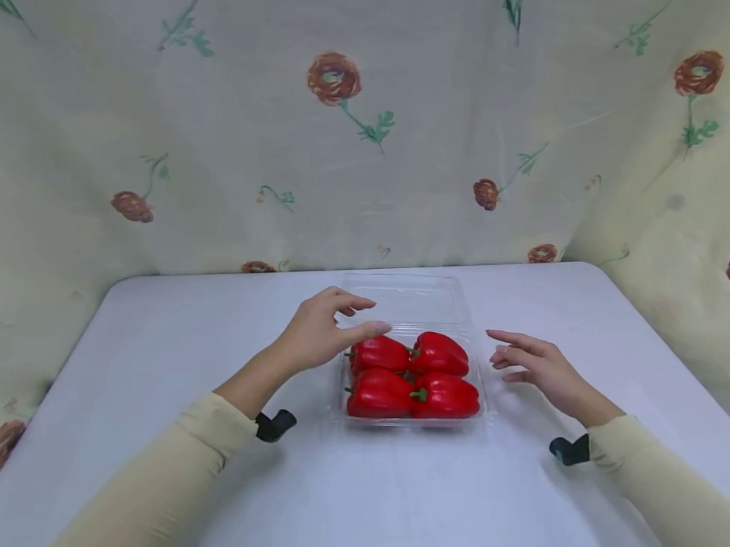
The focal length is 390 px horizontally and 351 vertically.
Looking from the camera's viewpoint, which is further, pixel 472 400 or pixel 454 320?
pixel 454 320

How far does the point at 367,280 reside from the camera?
2.463 ft

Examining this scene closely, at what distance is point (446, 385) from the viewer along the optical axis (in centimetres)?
52.3

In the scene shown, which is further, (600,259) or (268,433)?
(600,259)

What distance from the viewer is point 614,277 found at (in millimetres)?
805

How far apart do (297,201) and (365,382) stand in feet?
1.17

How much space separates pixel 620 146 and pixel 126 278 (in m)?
0.93

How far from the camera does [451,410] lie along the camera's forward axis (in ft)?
1.67

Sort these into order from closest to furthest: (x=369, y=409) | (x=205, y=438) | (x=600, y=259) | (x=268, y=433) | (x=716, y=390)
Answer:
(x=205, y=438) → (x=268, y=433) → (x=369, y=409) → (x=716, y=390) → (x=600, y=259)

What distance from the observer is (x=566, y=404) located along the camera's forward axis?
46.7 centimetres

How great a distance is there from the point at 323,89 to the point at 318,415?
49.7cm

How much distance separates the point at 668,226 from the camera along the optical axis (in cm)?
66.7

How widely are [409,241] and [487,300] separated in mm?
199

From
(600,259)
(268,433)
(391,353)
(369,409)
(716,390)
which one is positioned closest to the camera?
(268,433)

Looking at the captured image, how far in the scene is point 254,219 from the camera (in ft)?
2.28

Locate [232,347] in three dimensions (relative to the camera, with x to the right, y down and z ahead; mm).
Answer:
(-221, 137, 661)

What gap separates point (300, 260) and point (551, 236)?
0.52 metres

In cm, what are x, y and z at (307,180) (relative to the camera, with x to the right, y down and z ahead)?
(-9.5, -17.0, 64.7)

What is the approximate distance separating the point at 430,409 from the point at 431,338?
116 millimetres

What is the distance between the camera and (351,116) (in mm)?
561

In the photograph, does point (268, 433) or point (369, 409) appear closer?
point (268, 433)

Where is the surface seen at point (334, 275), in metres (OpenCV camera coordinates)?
(-0.057, 0.004, 0.755)

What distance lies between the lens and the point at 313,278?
0.76m
